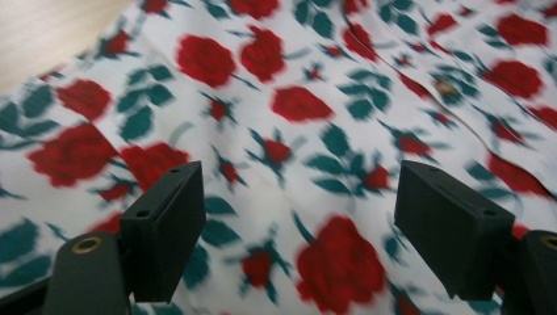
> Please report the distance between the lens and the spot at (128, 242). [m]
0.063
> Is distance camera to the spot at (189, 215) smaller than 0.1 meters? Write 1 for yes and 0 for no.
1
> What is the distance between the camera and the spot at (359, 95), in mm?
153
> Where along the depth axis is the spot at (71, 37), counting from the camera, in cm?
16.4
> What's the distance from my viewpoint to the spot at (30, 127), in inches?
5.3
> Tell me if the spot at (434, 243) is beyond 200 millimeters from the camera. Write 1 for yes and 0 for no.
0
